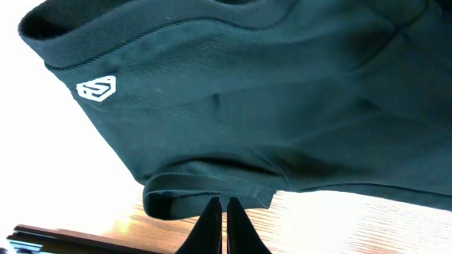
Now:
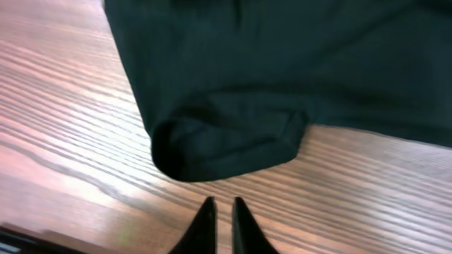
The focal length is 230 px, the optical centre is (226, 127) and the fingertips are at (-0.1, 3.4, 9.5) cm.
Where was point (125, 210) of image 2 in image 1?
[127, 220]
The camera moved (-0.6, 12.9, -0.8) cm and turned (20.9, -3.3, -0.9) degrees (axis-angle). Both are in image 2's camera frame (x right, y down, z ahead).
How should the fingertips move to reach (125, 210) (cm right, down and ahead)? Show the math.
In image 1: (127, 220)
Lens distortion: small
Corrected for the turn = (127, 220) rotated by (-20.9, 3.3, 0.9) degrees = (117, 334)
Disparity in y = 334 - 210 = 124 px
Pixels from centre = 334 - 127 = 207 px
Depth = (focal length × move down - pixels from centre × move ahead) / disparity = (230 × 12.9 - 207 × (-0.8)) / 124 = (2967 - (-165.6)) / 124 = 3132.6 / 124 = 25.3 cm
Right of the camera = (x - centre x) × depth / focal length = (125 - 226) × 25.3 / 230 = -11.1 cm
Down from the camera = (y - centre y) × depth / focal length = (210 - 127) × 25.3 / 230 = 9.1 cm
From the fingertips = (right, down, depth) - fingertips = (-11.1, 9.1, 25.3) - (-0.1, 3.4, 9.5) = (-11.0, 5.7, 15.8) cm
Is that point where the fingertips would close? no
